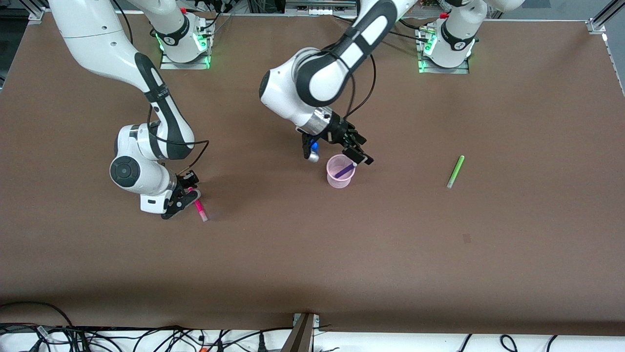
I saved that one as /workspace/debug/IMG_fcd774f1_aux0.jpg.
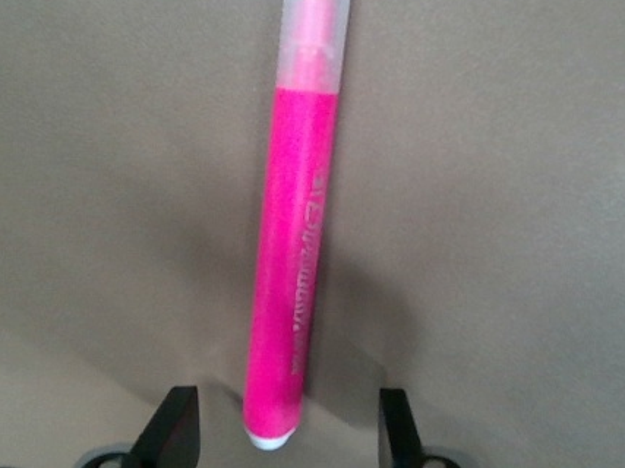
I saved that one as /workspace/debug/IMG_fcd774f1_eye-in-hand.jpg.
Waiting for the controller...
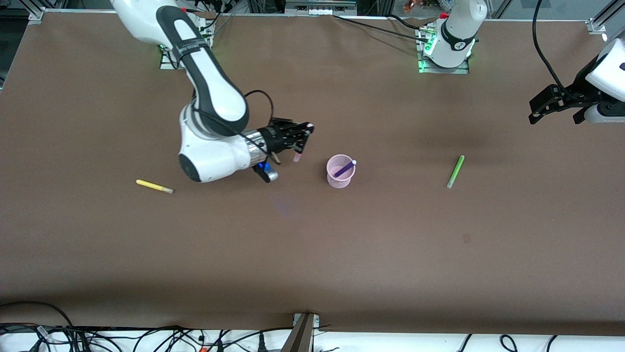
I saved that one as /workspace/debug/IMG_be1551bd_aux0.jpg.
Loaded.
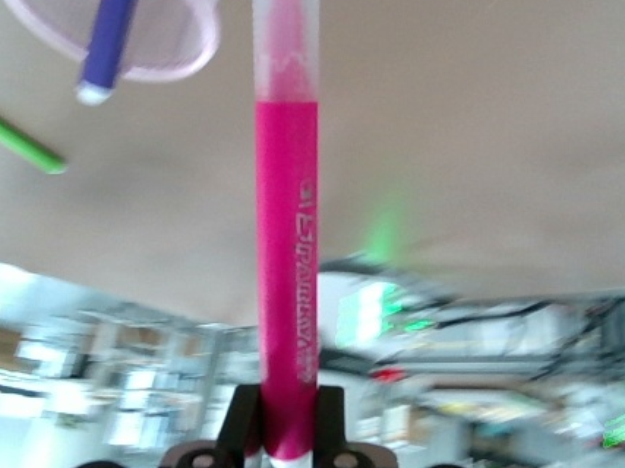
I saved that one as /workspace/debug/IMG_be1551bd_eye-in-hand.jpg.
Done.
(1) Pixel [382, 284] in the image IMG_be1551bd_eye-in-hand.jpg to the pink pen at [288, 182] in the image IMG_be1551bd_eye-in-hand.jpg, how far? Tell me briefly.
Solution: Roughly 67.5 centimeters in a straight line.
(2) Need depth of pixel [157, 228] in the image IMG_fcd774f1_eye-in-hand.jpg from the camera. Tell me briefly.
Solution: I'd say 15.5 centimeters.
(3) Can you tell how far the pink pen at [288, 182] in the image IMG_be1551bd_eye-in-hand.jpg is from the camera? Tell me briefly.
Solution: 12.8 centimeters from the camera.
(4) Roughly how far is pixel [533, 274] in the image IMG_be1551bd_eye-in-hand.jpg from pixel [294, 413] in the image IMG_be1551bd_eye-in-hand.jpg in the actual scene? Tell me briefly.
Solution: I'd say 63.8 centimeters.
